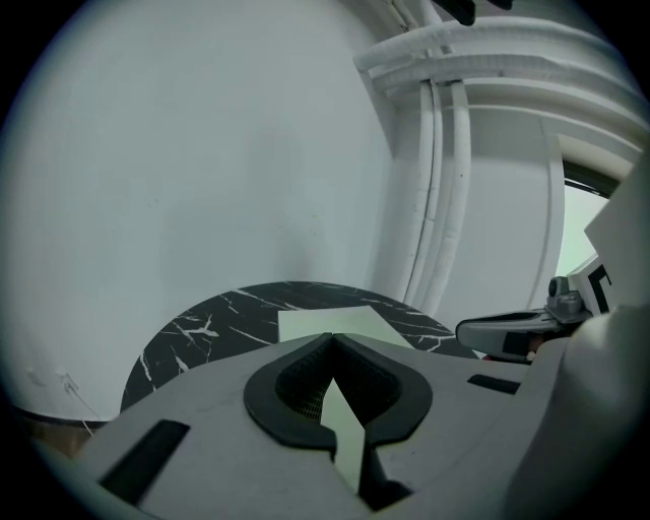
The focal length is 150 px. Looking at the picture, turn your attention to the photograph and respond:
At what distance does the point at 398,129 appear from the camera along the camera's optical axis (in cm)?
87.2

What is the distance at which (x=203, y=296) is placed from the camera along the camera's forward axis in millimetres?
409

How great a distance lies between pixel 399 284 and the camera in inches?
30.63

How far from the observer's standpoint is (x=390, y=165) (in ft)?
3.049

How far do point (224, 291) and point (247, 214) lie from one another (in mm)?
269

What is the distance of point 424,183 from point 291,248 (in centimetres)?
71.4

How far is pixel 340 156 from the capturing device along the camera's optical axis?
639mm

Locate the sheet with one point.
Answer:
(326, 323)

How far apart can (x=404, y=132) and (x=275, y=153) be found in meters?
0.998

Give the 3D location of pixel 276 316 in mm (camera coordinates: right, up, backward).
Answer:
(-134, -152, -383)

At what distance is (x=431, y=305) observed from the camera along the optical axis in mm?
656

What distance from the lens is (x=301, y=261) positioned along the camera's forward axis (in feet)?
2.124

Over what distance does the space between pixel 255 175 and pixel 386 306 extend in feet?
2.078

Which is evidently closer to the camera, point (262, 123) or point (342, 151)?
point (262, 123)

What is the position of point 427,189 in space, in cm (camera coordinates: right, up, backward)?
(49.7, 35.0, -64.6)

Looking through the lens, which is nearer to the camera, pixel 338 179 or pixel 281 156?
pixel 281 156

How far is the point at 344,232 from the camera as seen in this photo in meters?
0.787
